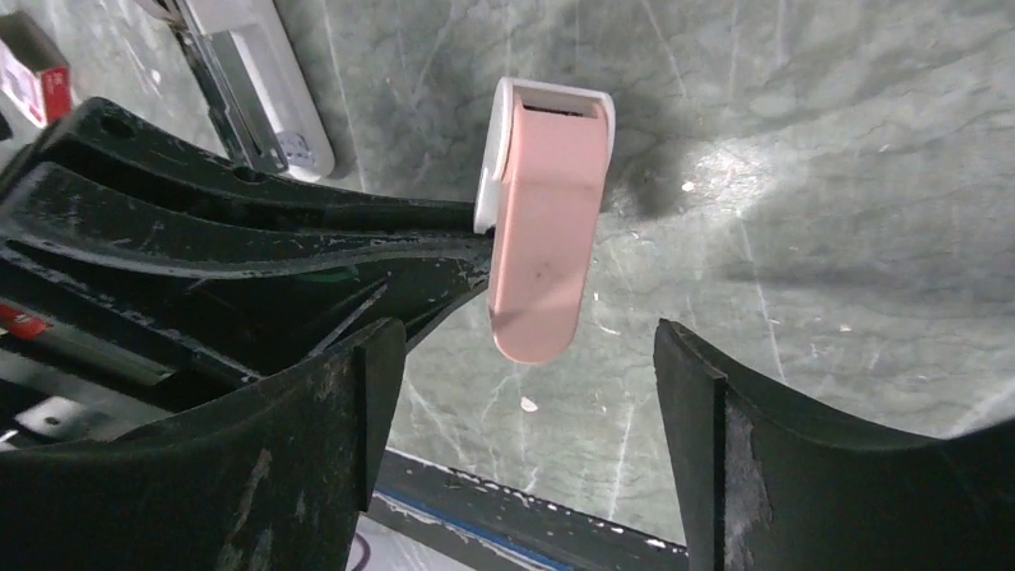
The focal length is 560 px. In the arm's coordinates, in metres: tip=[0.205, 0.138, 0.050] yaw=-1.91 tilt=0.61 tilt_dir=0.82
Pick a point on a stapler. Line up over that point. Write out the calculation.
Stapler: pixel (554, 121)
Where the gripper would land: (529, 331)
Error right in the image ≈ 0.000 m
Error up in the image ≈ 0.055 m
Image right, in the arm's axes = (cos(yaw), sin(yaw)) = (cos(-1.91), sin(-1.91)) = (-0.333, -0.943)
Image up, in the arm's axes = (-sin(yaw), cos(yaw)) = (0.943, -0.333)
Move = error right · image right + error up · image up = 0.000 · (-0.333, -0.943) + 0.055 · (0.943, -0.333) = (0.052, -0.018) m
New position = tip + move = (0.205, 0.138) + (0.052, -0.018) = (0.257, 0.120) m
Distance to move = √(0.052² + (-0.018)²) = 0.055 m
Lined up before the move (within 0.02 m)? 0.055 ≥ 0.02, so no
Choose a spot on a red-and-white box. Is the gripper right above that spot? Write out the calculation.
Red-and-white box: pixel (35, 74)
Where the gripper would land: (529, 331)
Error right in the image ≈ -0.354 m
Error up in the image ≈ 0.005 m
Image right, in the arm's axes = (cos(yaw), sin(yaw)) = (cos(-1.91), sin(-1.91)) = (-0.333, -0.943)
Image up, in the arm's axes = (-sin(yaw), cos(yaw)) = (0.943, -0.333)
Move = error right · image right + error up · image up = -0.354 · (-0.333, -0.943) + 0.005 · (0.943, -0.333) = (0.123, 0.332) m
New position = tip + move = (0.205, 0.138) + (0.123, 0.332) = (0.328, 0.470) m
Distance to move = √(0.123² + 0.332²) = 0.354 m
Lined up (within 0.02 m)? 0.354 ≥ 0.02, so no
